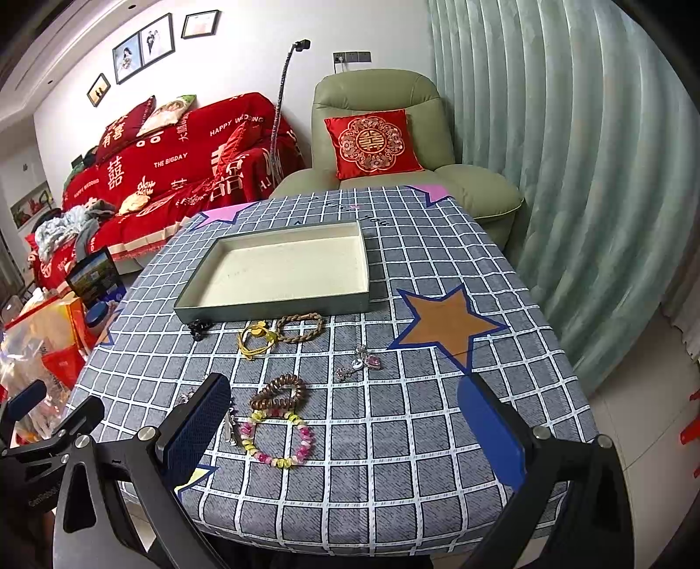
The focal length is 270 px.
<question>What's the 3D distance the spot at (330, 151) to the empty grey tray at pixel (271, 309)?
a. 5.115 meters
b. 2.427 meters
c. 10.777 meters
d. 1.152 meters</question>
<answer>d</answer>
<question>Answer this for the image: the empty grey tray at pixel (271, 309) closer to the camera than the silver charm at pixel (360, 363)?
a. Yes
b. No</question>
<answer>b</answer>
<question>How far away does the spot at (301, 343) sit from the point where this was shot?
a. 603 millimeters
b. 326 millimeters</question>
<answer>b</answer>
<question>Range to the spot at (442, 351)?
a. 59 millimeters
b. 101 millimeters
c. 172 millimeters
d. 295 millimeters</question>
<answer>d</answer>
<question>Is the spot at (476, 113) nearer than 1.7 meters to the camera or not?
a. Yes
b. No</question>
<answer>a</answer>
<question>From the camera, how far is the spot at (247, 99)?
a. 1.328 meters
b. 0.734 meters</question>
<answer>a</answer>
